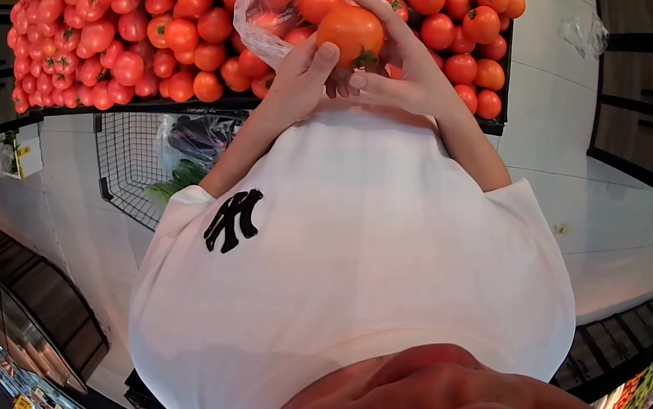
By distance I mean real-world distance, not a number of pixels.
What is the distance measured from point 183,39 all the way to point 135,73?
0.519ft

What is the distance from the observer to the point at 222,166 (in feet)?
1.20

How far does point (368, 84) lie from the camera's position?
0.26 meters

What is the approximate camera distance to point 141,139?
1.08 m

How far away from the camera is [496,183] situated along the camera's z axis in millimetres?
374

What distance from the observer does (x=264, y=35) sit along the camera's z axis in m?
0.33

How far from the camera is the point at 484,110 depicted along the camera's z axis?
502 millimetres

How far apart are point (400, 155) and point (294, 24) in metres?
0.30

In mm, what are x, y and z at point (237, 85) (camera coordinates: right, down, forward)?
(-165, -217, 494)

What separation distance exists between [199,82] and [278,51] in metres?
0.23

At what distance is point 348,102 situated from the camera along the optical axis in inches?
13.55

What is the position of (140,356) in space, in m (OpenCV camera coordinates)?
(-0.141, 0.123, 0.171)

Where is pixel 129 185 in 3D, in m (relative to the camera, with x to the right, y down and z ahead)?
(-0.863, -0.064, 1.074)

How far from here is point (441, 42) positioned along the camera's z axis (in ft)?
1.37

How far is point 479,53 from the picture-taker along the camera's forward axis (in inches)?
18.97

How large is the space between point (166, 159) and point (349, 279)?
119.1 centimetres

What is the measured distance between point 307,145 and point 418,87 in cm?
12.5

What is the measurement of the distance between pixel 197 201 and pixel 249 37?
0.746 feet
